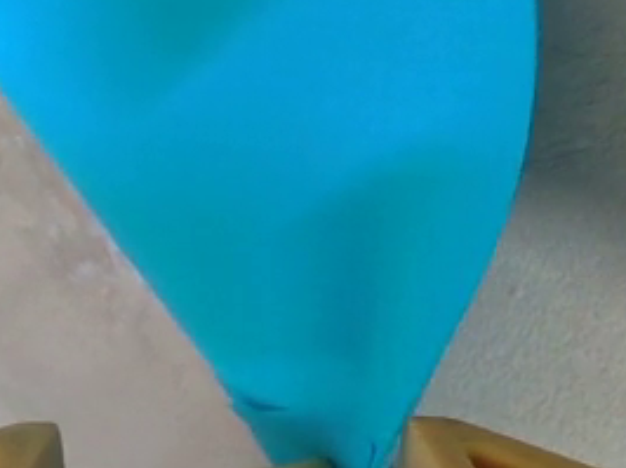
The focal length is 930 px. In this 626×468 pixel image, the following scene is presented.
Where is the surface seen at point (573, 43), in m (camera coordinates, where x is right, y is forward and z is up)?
(0.025, 0.091, 0.019)

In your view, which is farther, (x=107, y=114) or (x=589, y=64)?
(x=107, y=114)

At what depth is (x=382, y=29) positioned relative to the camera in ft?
0.33

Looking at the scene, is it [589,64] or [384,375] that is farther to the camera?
[384,375]

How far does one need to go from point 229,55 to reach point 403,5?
0.096ft

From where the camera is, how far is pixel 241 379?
17.5 centimetres

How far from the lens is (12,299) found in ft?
0.82

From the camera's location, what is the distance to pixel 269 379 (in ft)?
0.56

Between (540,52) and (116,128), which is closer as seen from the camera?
(540,52)

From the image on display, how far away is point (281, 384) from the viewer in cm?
16.9

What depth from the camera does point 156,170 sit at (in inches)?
5.67

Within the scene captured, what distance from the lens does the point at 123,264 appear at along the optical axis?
0.19 meters

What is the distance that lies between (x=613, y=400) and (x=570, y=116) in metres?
0.04

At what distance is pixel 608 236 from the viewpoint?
104mm

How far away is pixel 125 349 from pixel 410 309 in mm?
107

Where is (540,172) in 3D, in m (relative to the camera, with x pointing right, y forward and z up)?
(0.025, 0.104, 0.007)

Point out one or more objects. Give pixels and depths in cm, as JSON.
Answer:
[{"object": "sheet", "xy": [281, 111], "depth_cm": 11.9}]
